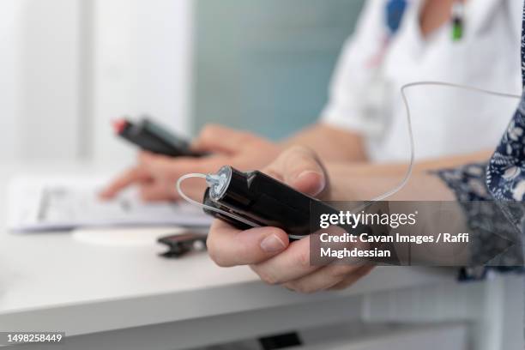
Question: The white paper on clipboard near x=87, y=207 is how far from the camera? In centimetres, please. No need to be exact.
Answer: approximately 86 centimetres

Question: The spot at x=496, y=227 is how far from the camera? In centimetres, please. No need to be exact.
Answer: approximately 58 centimetres

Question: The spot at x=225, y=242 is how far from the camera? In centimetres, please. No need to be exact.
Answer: approximately 56 centimetres

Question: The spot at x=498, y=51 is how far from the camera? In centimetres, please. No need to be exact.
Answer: approximately 97 centimetres

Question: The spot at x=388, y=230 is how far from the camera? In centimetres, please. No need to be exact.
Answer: approximately 54 centimetres

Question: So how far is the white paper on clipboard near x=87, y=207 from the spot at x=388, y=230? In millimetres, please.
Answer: approximately 395 millimetres

